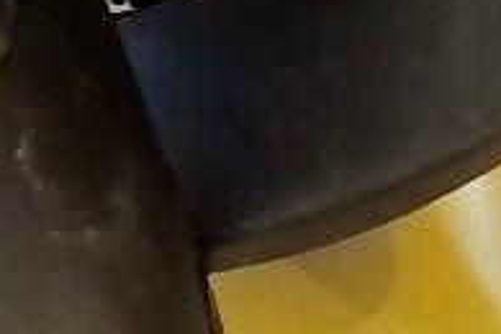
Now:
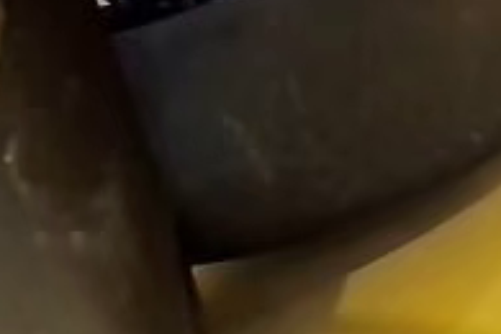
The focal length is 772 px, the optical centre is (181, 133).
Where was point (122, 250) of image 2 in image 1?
on the gripper
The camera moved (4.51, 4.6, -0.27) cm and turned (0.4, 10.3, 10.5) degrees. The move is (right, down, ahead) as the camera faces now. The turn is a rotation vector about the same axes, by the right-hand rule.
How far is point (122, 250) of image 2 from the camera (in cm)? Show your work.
In image 1: it moves with the camera, so can't triangulate
Depth by eye: about 6.7 cm
